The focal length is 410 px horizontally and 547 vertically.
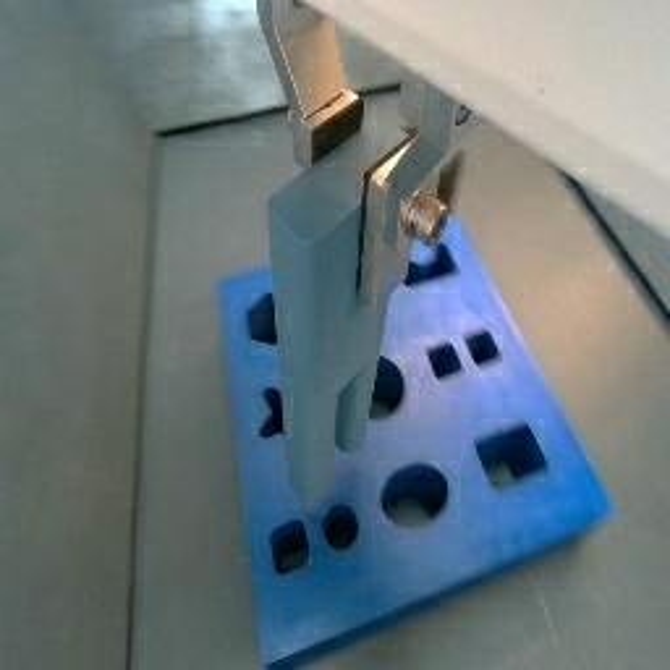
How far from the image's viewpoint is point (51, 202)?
0.371 metres

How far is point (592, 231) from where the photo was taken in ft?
1.457

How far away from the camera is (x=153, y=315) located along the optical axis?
0.409 metres

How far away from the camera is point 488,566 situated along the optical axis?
0.245 meters

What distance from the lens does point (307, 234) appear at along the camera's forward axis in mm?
114

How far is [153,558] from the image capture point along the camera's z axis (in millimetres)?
301

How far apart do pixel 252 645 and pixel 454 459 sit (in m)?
0.165

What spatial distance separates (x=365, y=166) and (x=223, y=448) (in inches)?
10.13

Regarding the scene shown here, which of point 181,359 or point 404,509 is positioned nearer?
point 404,509

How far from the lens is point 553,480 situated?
0.879 feet

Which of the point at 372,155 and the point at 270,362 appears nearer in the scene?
the point at 372,155

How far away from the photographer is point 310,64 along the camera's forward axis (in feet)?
0.388

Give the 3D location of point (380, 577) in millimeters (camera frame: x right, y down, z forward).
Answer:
(32, 108, 245)

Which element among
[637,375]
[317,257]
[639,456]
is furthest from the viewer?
[637,375]

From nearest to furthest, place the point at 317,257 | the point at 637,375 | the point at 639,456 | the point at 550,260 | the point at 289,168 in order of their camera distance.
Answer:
the point at 317,257 → the point at 639,456 → the point at 637,375 → the point at 550,260 → the point at 289,168

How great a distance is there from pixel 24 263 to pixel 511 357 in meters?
0.391

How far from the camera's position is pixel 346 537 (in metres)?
0.284

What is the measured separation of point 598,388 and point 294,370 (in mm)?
317

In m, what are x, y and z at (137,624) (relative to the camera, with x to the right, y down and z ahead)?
(-0.132, 0.149, 0.282)

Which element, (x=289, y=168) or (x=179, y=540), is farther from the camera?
(x=289, y=168)

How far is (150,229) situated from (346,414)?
1.127 feet

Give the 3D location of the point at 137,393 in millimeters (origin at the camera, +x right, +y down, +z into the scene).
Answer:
(-167, 37, 359)

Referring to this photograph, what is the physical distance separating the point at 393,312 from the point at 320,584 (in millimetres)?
168
